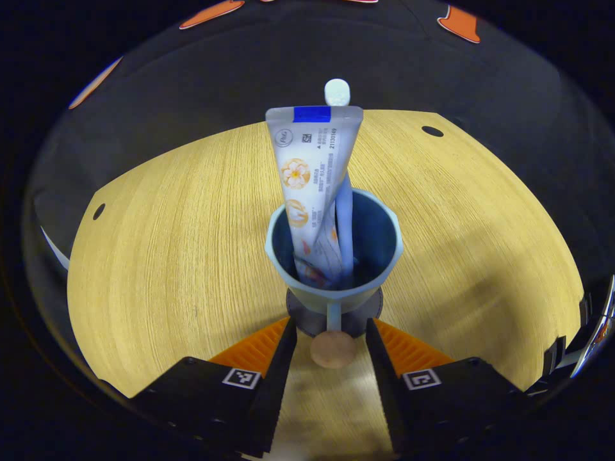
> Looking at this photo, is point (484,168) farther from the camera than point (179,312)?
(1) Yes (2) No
(1)
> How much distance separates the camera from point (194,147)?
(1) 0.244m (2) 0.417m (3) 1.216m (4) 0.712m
(2)
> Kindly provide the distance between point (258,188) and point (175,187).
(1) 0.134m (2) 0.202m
(2)
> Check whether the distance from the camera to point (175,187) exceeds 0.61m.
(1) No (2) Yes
(1)
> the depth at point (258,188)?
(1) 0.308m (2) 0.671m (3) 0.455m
(1)
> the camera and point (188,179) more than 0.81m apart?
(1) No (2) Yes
(1)
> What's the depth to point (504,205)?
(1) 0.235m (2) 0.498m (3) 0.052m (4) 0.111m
(1)
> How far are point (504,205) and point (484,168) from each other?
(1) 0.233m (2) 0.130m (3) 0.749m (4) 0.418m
(2)
